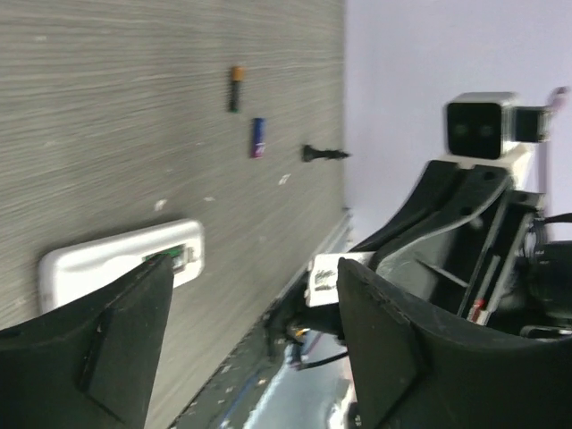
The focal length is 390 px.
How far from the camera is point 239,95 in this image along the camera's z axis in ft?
1.186

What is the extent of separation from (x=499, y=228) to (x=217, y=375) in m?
0.293

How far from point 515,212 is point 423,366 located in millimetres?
214

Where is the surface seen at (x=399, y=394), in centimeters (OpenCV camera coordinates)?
(2.5, 3.9, 8.6)

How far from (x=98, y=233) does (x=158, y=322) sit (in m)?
0.133

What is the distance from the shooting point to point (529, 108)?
0.858ft

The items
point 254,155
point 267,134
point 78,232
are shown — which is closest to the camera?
point 78,232

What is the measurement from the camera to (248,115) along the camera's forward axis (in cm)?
39.5

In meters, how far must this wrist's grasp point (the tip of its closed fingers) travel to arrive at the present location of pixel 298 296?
0.425

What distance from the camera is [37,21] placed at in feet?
0.612

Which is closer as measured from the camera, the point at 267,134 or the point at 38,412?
the point at 38,412

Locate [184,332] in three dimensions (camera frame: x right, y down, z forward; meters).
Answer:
(-0.089, 0.104, 0.332)

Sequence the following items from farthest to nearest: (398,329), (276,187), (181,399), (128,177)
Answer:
1. (276,187)
2. (181,399)
3. (128,177)
4. (398,329)

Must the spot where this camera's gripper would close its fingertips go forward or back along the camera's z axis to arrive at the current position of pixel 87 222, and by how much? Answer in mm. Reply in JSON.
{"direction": "forward", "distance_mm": 78}

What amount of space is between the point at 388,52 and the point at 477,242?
53.3 centimetres

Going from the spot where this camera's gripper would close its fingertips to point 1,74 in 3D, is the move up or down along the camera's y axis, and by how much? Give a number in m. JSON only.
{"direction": "up", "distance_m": 0.085}

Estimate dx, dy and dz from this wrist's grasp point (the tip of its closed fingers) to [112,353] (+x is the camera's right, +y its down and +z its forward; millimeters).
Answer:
(-28, 14, -61)

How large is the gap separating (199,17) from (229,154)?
4.73 inches

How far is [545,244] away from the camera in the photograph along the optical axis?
0.290 metres

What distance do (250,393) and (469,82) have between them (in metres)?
0.588

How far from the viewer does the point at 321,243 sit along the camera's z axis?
67.6 cm

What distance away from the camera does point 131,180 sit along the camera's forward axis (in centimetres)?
25.7

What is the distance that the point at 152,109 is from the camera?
0.268m

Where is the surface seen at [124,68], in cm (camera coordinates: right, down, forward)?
(-10.4, -9.4, 24.1)

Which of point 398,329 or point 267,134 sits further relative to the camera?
point 267,134

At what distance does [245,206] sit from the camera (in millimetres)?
411

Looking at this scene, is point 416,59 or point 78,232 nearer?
point 78,232
